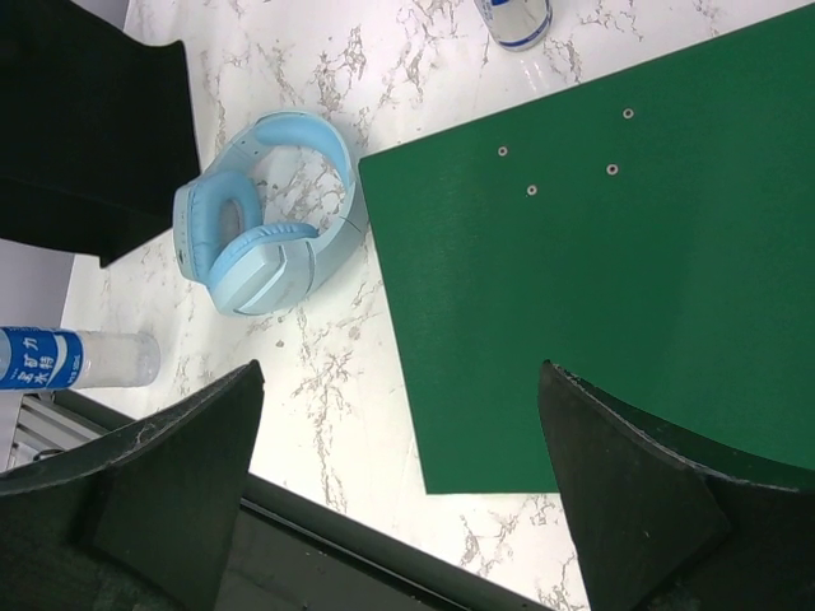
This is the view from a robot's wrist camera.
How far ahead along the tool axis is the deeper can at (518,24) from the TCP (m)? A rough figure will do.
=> Roughly 0.35 m.
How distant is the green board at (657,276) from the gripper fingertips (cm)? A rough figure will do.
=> Around 24 cm to the green board at (657,276).
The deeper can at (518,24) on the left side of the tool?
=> No.
